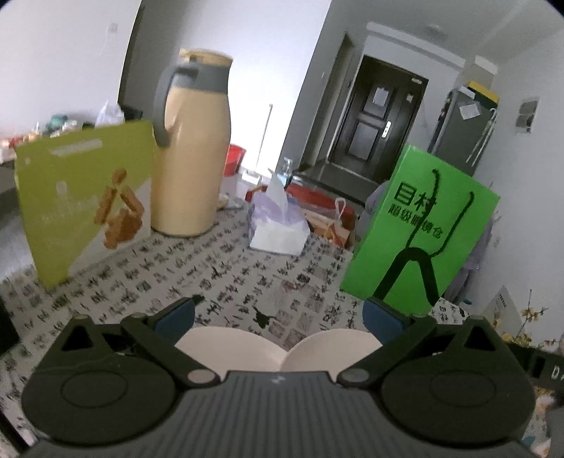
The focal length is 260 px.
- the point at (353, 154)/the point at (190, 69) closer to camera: the point at (190, 69)
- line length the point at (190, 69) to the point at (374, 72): 4.7 m
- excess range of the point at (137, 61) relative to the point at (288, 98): 0.5 m
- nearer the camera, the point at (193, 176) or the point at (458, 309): the point at (193, 176)
